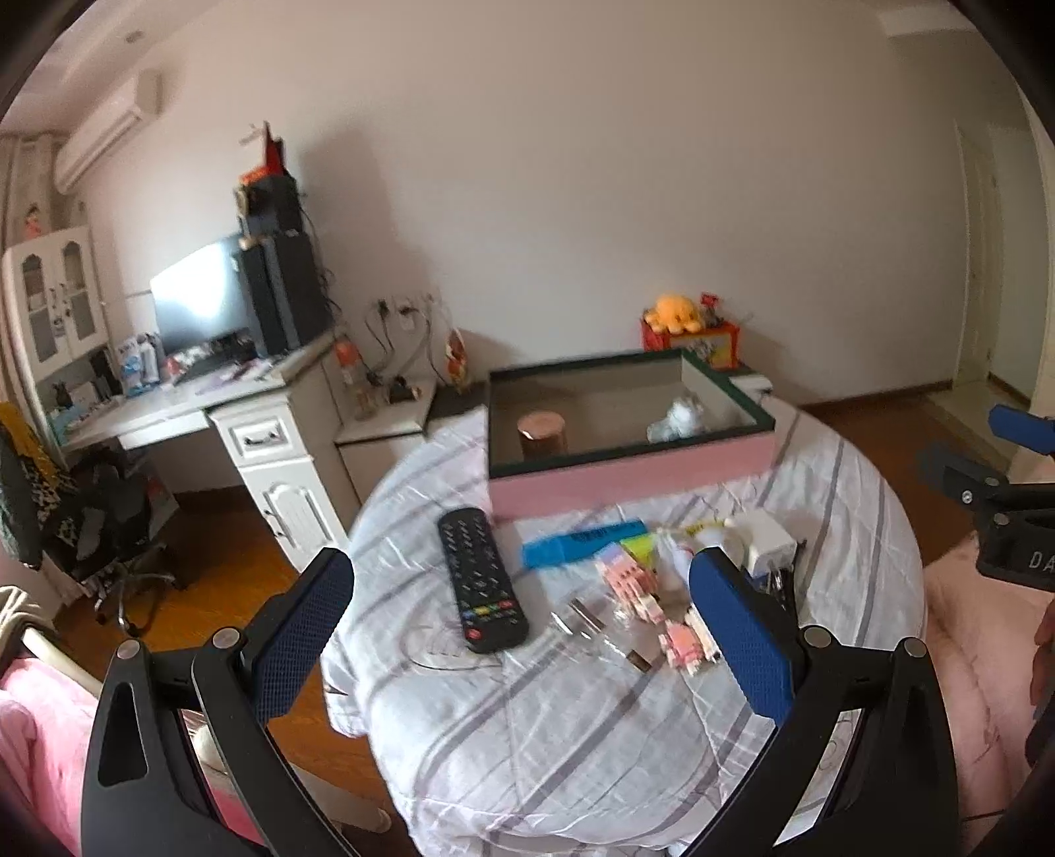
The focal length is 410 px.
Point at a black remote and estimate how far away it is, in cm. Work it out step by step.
Pixel: (485, 581)
Endpoints: (451, 587), (506, 572)
Size in pixels = √((506 − 451)² + (587 − 572)²) = 57 px
True size ≈ 4.2 cm
Depth = focal length × true size ÷ size in pixels = 410 × 4.2 ÷ 57 = 30.2 cm
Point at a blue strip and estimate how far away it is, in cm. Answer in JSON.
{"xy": [584, 544], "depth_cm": 30.1}
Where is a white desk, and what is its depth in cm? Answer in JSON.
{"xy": [198, 402], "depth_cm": 90.8}
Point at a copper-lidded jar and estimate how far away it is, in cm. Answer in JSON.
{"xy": [542, 435], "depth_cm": 37.4}
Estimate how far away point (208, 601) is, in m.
1.121
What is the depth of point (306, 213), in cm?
116.4
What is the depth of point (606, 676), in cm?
20.9
